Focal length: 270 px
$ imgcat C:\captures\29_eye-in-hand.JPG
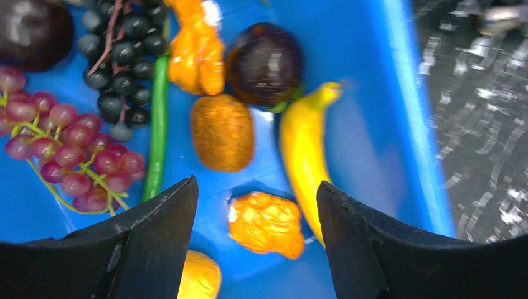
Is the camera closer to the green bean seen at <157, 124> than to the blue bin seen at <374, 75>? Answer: No.
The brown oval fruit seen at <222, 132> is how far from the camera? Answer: Around 206 millimetres.
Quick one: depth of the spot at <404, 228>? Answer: Around 81 millimetres.
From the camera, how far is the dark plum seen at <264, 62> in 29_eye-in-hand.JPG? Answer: Around 186 millimetres.
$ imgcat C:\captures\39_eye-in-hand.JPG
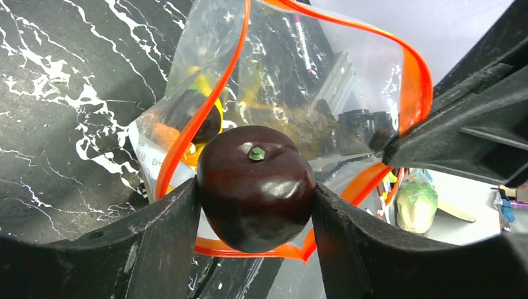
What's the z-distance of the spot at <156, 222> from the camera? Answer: Around 86 millimetres.
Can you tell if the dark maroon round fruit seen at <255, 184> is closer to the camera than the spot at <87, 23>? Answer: Yes.
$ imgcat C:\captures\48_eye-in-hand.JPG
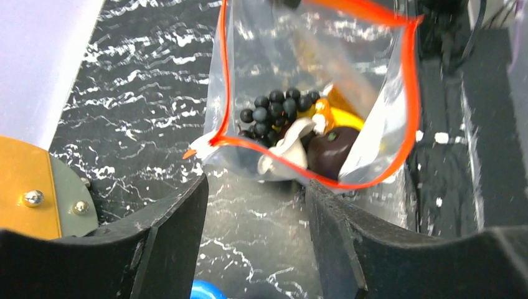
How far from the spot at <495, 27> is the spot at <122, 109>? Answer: Around 663 millimetres.
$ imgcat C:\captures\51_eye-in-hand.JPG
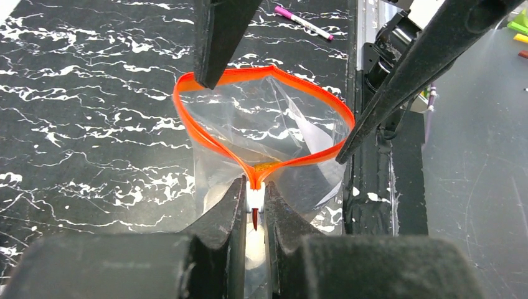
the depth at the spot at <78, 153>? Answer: Around 432 millimetres.
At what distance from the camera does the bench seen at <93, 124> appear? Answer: Around 454 millimetres.
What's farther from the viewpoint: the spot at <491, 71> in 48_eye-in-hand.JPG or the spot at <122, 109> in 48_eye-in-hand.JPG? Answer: The spot at <122, 109> in 48_eye-in-hand.JPG.
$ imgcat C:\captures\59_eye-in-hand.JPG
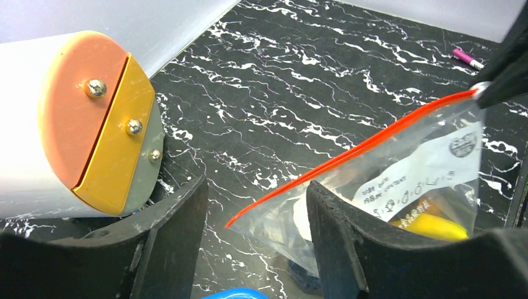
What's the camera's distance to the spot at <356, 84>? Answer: Around 540 millimetres.
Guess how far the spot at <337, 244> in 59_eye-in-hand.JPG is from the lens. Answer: Around 93 millimetres.
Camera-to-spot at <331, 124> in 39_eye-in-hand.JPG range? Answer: Around 135 millimetres.
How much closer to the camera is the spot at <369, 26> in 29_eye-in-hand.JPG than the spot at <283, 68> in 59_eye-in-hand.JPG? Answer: 445 millimetres.
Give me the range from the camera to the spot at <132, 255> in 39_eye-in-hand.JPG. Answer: Around 69 millimetres.
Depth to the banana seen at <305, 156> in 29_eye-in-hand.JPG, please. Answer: Around 224 millimetres.
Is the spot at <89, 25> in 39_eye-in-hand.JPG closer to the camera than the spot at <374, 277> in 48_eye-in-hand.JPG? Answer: No.
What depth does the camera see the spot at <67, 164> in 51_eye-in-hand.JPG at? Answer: Around 423 millimetres.
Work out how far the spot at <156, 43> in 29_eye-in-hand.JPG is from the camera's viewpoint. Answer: Around 203 millimetres.
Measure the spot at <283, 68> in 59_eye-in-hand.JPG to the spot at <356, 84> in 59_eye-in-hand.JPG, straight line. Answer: Around 159 millimetres.
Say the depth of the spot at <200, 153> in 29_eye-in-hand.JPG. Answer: Around 215 millimetres.
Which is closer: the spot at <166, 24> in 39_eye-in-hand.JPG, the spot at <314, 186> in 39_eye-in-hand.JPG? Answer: The spot at <314, 186> in 39_eye-in-hand.JPG.
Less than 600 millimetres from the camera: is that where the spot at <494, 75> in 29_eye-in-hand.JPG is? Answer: Yes.
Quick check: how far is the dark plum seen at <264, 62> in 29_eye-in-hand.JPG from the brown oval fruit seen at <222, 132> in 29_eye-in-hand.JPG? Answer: Around 60 millimetres.
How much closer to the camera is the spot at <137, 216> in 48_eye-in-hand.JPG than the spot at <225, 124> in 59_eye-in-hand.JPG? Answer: 429 millimetres.
